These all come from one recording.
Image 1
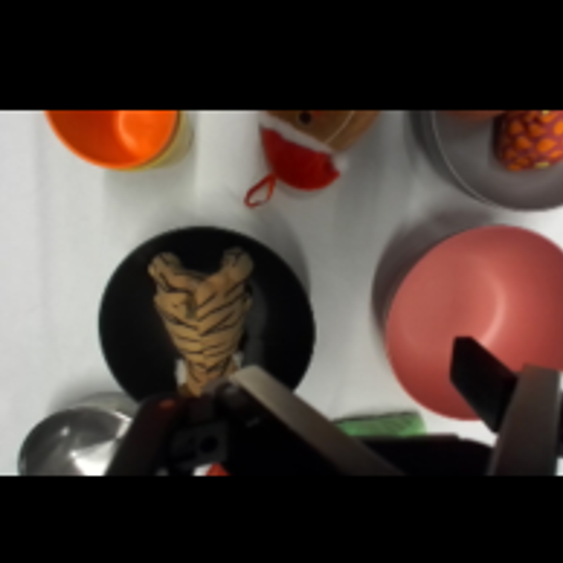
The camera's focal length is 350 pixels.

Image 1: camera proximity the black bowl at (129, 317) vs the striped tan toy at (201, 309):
the striped tan toy
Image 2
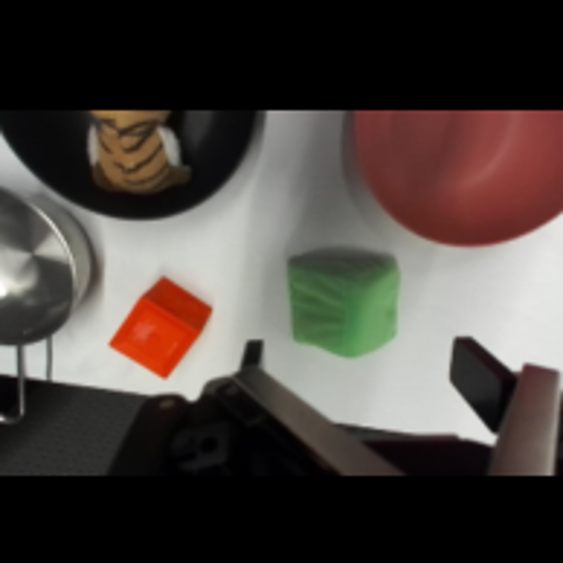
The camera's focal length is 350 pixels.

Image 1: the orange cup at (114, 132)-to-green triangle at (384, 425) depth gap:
48 mm
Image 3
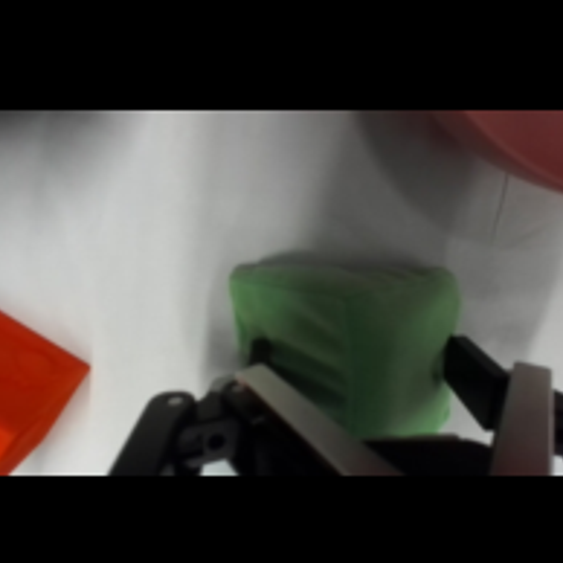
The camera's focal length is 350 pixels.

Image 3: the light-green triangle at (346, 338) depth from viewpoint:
121 mm
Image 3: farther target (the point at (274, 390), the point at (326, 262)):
the point at (326, 262)
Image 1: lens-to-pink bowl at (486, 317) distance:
354 mm
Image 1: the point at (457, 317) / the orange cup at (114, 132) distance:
365 mm
